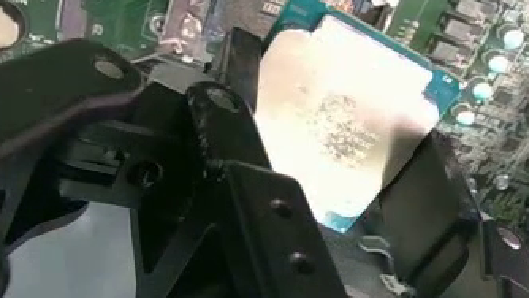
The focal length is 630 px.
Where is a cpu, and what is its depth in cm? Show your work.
Position in the image: (341, 122)
Endpoints: (261, 58), (399, 159)
Apparent span = sqrt((399 - 261)^2 + (159 - 58)^2) = 171 px
Physical span ≈ 4.1 cm
Distance = focal length * physical span / apparent span = 630 * 4.1 / 171 = 15.1 cm
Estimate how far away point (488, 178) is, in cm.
31.0
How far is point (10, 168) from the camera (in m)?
0.081
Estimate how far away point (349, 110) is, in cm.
14.3
